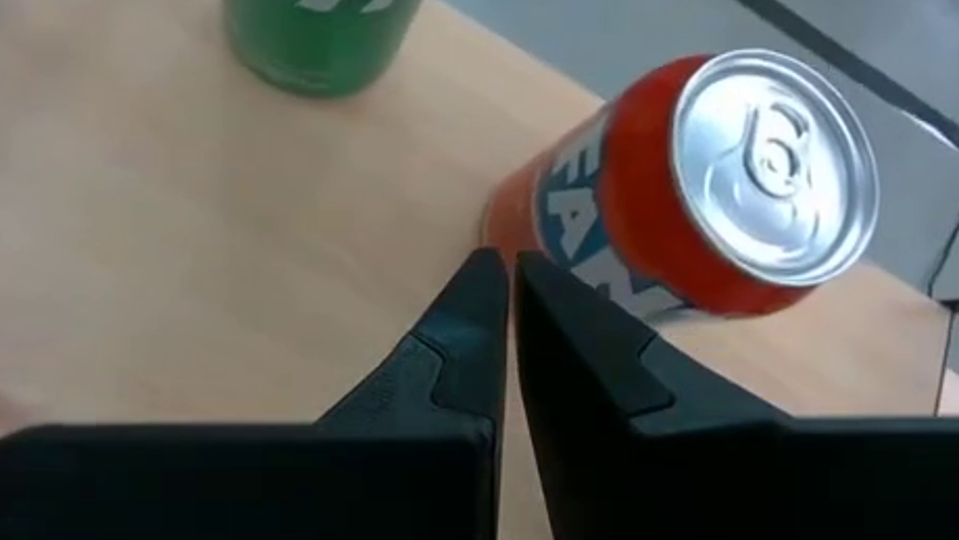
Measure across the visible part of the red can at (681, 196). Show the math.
True span ≈ 5.7 cm
Opposite edges: (618, 101), (759, 313)
Apparent span = √((759 - 618)² + (313 - 101)²) = 255 px
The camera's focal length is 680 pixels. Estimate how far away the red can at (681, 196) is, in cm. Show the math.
Depth = focal length · true span / apparent span = 680 · 5.7 / 255 = 15.2 cm
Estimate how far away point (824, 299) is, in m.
0.295
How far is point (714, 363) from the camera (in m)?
0.272
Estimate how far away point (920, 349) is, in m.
0.302
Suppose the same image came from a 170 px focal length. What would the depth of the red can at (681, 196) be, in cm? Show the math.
Depth = focal length · true span / apparent span = 170 · 5.7 / 255 = 3.8 cm
